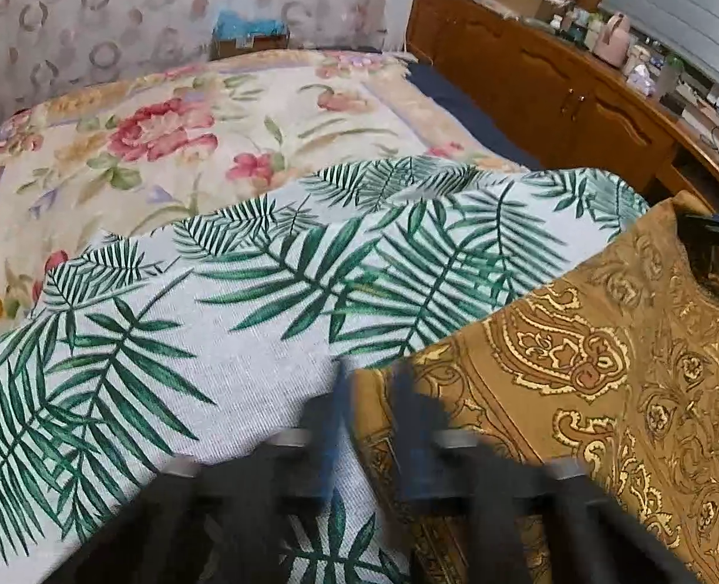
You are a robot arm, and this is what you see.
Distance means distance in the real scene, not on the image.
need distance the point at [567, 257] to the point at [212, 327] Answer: 170 millimeters
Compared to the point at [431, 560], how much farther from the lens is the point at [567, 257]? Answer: 85 millimeters
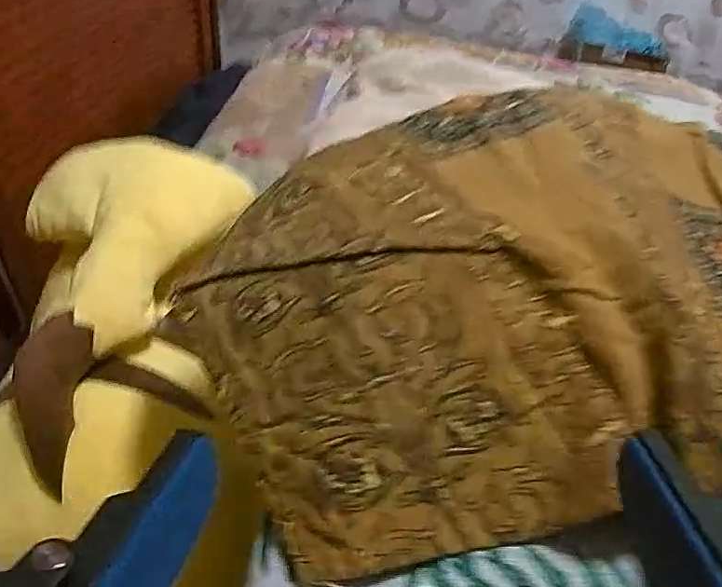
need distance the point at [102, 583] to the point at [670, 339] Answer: 183 millimeters
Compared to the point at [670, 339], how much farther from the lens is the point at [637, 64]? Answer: 1370 millimeters
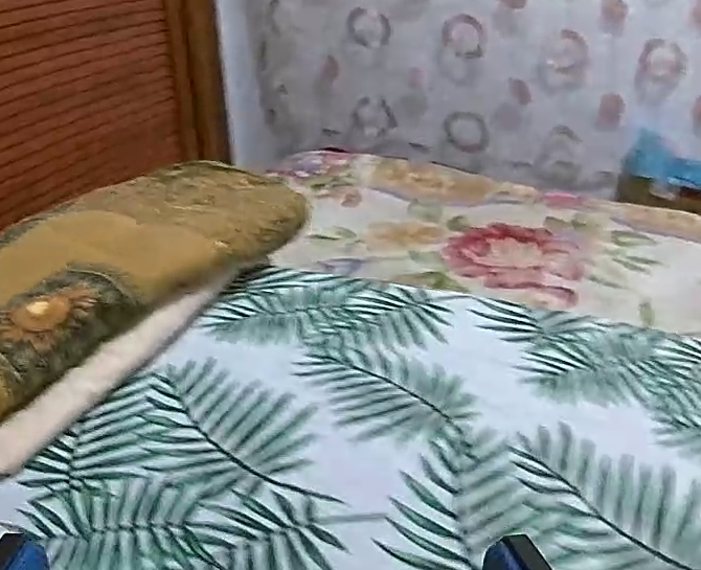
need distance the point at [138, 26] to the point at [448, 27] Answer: 1078 millimeters
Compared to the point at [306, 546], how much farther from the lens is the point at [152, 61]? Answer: 951 millimeters
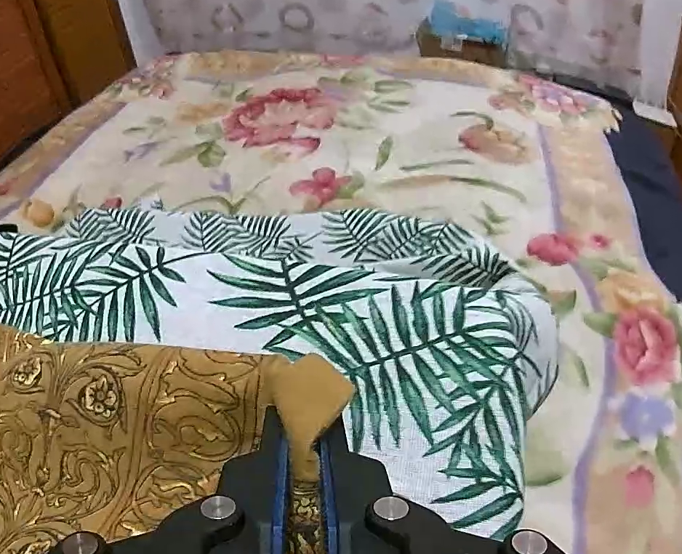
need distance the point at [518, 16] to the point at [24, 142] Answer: 1626 millimeters
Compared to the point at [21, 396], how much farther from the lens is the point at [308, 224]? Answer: 384 millimeters
